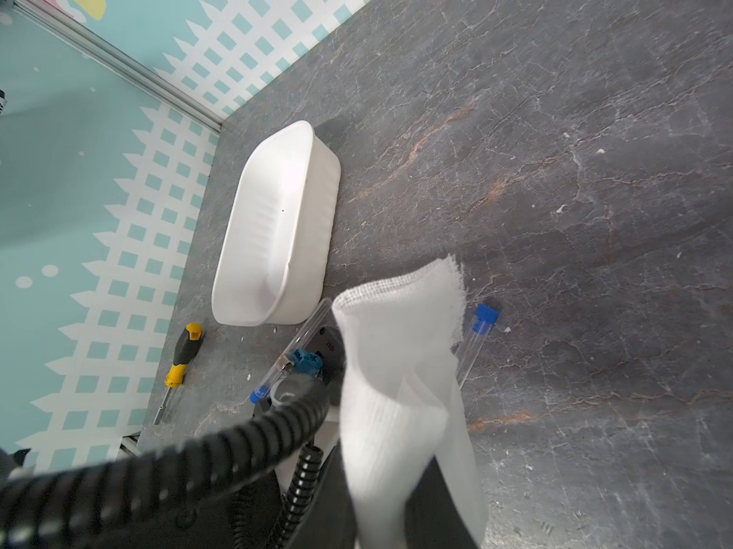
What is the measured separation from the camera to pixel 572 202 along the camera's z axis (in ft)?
0.737

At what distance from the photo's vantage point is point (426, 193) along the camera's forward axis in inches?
12.49

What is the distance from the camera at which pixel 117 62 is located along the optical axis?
0.688 metres

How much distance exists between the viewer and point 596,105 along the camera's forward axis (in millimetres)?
230

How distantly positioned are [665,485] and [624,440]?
23 mm

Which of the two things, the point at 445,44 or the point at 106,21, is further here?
the point at 106,21

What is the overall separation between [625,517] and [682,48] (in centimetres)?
28.7

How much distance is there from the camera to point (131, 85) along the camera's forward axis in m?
0.728

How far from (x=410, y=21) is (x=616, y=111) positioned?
30.6 cm

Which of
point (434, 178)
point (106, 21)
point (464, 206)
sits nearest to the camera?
point (464, 206)

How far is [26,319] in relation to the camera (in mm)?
580

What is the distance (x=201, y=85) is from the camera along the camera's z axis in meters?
0.758

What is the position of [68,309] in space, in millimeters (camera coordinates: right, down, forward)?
(-577, 64, 623)

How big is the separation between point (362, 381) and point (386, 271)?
0.838 feet

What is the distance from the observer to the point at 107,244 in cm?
67.6

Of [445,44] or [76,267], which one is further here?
[76,267]

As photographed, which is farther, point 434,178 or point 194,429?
point 194,429

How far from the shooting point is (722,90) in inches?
7.23

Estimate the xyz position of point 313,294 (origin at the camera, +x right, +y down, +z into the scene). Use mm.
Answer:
(-61, 22, 363)

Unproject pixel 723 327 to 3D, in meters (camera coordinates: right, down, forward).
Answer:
(0.197, 0.027, 0.161)

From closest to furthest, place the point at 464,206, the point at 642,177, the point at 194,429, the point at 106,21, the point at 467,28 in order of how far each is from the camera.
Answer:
the point at 642,177 < the point at 464,206 < the point at 467,28 < the point at 194,429 < the point at 106,21

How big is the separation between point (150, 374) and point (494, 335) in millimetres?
773

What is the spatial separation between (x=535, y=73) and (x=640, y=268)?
187 millimetres
